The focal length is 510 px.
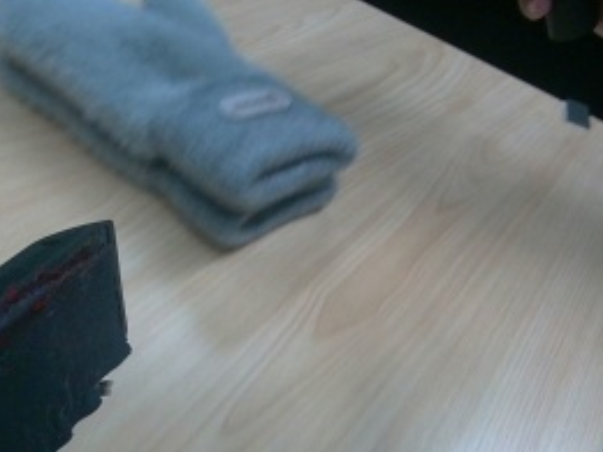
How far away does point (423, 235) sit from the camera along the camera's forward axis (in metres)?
0.290

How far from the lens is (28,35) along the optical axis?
28.0cm

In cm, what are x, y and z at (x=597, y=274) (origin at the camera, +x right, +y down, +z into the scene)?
(17.7, 2.9, 29.2)

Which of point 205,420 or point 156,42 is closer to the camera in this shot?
point 205,420

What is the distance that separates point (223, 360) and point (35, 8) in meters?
0.224

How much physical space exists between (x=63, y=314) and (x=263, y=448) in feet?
0.456

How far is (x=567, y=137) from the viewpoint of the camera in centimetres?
40.9

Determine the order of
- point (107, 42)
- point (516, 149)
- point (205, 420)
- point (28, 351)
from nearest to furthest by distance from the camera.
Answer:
1. point (28, 351)
2. point (205, 420)
3. point (107, 42)
4. point (516, 149)

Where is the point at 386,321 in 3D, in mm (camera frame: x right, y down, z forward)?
(41, 46, 240)

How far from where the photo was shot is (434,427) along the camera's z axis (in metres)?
0.205

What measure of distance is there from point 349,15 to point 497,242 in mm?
315

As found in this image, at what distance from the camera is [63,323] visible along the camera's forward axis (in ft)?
0.230

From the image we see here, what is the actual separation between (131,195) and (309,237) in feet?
0.318

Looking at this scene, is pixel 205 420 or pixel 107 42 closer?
pixel 205 420

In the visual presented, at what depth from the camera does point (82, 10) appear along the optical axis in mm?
290

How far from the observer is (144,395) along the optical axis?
0.195 metres

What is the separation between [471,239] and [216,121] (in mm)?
161

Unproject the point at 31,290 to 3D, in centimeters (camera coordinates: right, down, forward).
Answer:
(-3.4, 0.8, 6.4)

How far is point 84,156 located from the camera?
28.5cm

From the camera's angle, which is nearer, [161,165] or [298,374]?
[298,374]

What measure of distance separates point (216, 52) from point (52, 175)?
112mm

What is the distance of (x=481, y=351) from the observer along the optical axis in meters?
0.237

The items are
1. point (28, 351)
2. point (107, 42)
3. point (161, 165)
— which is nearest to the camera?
point (28, 351)
